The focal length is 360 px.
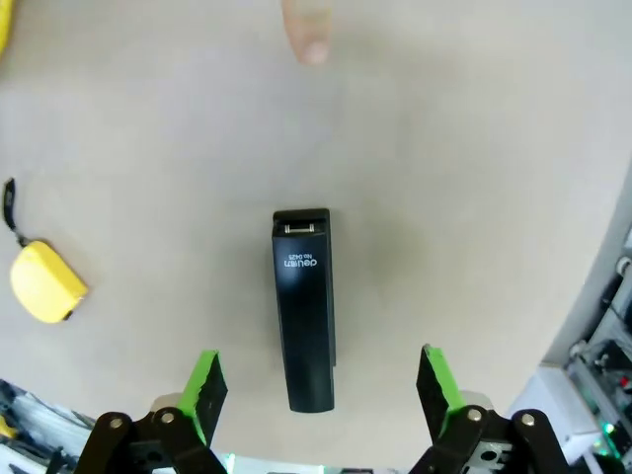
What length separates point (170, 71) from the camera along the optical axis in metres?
0.172

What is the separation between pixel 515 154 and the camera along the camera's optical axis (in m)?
0.191

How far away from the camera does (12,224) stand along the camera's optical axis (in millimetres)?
199

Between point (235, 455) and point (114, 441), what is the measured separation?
0.958 feet

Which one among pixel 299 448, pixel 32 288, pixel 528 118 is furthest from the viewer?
pixel 299 448

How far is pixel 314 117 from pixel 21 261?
0.752 ft

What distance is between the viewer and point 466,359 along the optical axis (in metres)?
0.260

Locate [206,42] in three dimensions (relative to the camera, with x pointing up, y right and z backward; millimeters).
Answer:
(109, -59, -166)

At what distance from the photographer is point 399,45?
16.7cm

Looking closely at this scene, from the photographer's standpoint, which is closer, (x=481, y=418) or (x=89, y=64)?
(x=481, y=418)

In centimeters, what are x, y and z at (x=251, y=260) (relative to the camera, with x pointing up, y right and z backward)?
(-0.9, -4.1, -22.1)

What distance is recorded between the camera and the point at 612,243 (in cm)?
119.1

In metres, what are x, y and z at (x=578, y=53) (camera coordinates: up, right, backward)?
(0.122, 0.167, -0.161)

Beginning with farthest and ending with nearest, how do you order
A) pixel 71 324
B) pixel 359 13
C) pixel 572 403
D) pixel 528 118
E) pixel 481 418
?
pixel 572 403
pixel 71 324
pixel 528 118
pixel 359 13
pixel 481 418

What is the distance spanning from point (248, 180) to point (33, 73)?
0.564ft

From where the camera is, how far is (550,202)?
8.05 inches

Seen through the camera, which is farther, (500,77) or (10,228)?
(10,228)

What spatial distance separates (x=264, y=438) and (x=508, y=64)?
0.356m

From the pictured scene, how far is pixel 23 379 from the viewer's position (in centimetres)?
29.0

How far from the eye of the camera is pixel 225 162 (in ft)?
0.639

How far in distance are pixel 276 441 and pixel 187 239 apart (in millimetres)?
215

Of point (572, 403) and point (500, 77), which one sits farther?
point (572, 403)

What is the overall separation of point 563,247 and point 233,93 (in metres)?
0.243
